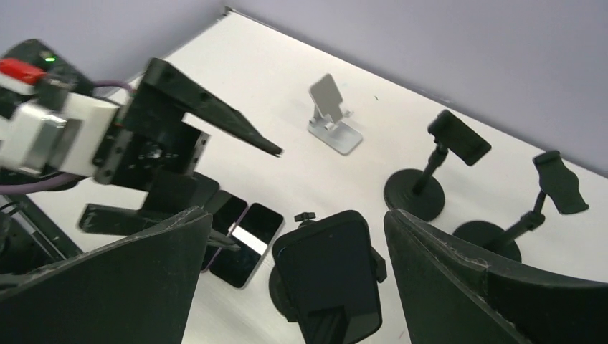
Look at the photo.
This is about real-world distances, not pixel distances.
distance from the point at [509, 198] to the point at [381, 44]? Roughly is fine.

Roughly 17 inches

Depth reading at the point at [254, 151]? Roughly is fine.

Roughly 26 inches

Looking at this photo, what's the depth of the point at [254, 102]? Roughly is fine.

Roughly 29 inches

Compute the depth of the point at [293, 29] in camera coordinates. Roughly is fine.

Roughly 34 inches

